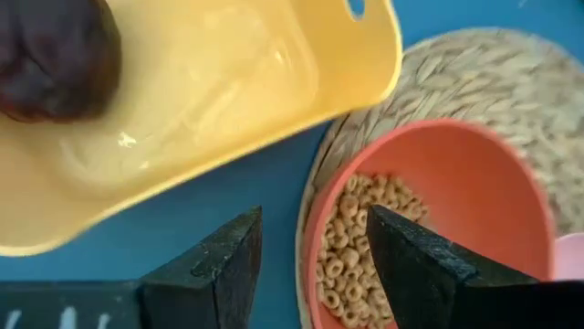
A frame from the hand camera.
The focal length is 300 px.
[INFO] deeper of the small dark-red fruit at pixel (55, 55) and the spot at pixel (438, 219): the spot at pixel (438, 219)
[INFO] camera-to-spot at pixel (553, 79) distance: 26.8 cm
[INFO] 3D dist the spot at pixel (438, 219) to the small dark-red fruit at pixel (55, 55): 24.3 cm
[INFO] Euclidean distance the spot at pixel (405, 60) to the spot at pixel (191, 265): 22.5 cm
